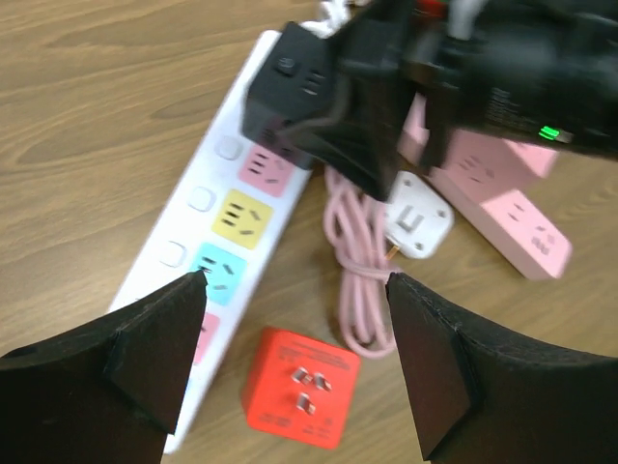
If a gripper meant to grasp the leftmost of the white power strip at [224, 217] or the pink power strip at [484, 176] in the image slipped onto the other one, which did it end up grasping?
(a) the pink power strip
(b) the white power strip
a
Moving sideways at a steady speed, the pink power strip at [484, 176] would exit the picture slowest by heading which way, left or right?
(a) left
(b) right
a
